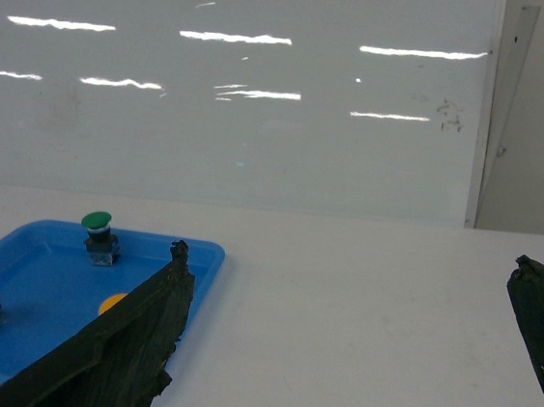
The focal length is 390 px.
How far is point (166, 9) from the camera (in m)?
0.71
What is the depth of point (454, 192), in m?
0.74
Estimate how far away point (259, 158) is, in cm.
74.9
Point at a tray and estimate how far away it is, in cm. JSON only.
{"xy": [52, 291], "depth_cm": 51.5}
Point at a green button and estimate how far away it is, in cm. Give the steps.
Pixel: (98, 219)
Edge pixels: (82, 220), (109, 220)
Span in the image = 109 - 82 = 27 px
Physical span ≈ 3.7 cm
Depth = focal length · physical span / span in the image = 390 · 3.7 / 27 = 53.4 cm
